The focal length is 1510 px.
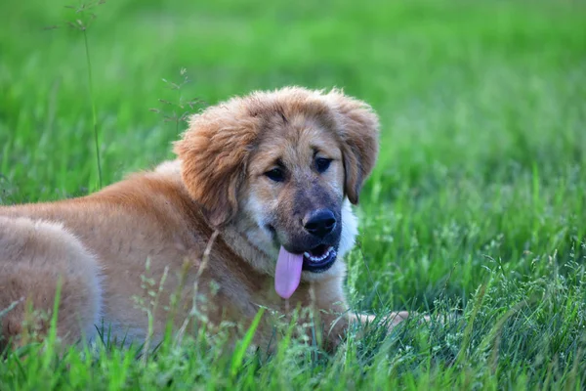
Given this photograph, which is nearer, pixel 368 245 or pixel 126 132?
pixel 368 245

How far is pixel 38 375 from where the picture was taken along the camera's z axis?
595cm

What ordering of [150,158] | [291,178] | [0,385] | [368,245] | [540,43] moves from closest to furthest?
[0,385]
[291,178]
[368,245]
[150,158]
[540,43]

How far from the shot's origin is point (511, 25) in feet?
101

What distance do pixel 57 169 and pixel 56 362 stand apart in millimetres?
5974

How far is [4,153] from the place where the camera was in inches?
462

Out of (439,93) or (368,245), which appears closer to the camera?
(368,245)

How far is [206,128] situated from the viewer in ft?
28.8

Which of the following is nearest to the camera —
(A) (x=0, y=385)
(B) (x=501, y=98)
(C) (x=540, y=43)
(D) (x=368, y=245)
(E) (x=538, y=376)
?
(A) (x=0, y=385)

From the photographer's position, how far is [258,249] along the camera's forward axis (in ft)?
28.0

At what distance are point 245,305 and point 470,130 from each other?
900 cm

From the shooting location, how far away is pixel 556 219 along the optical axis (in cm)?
1083

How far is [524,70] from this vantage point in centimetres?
2308

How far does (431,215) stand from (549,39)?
57.6ft

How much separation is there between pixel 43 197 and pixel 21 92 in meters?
5.54

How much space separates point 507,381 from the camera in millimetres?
6836

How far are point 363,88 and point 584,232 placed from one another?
11720mm

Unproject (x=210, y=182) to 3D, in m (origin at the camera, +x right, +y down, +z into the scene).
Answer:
(-0.46, -0.07, 8.40)

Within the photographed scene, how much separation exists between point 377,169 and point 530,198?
2.13m

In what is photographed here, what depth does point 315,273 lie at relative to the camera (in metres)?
8.56

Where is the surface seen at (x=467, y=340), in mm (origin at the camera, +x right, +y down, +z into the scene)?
(813, 676, 7059)

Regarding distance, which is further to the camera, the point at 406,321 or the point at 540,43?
the point at 540,43

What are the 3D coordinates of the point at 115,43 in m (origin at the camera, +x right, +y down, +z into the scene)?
(-2.72, -2.33, 23.22)
